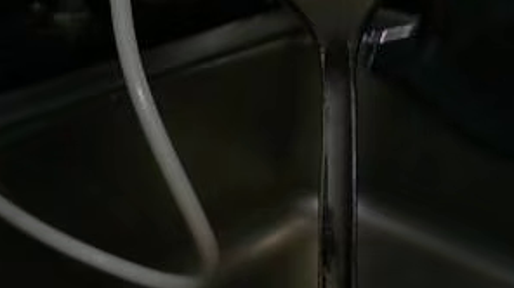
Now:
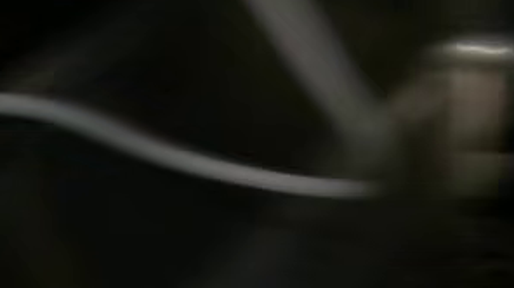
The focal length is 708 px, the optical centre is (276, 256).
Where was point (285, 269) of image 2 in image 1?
out of view
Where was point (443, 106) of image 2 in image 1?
[298, 248]
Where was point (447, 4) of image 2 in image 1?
[314, 164]
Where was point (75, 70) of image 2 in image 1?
out of view
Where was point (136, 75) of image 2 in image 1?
[24, 154]
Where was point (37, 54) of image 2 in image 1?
out of view
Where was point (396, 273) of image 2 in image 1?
out of view
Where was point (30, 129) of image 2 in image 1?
out of view
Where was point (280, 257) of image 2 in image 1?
out of view
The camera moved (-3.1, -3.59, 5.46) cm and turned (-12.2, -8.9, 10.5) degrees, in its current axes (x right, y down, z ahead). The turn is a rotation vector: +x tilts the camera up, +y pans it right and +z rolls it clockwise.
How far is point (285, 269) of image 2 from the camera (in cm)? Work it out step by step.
Match in image 1: out of view, so can't triangulate
Depth by eye ~ 50.5 cm
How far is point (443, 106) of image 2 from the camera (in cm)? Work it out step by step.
Match in image 1: (298, 248)
Lens distortion: small
Without the rotation = (298, 248) rotated by (12.2, 8.9, -10.5) degrees = (395, 79)
Shift in x = 395 - 443 = -48 px
Pixels from centre = 395 - 276 = 119 px
Depth = (focal length * move right - pixels from centre * move ahead) / shift = (708 * (-3.1) - 119 * 5.46) / (-48) = (-2194.8 - 649.74) / (-48) = -2844.54 / (-48) = 59.3 cm
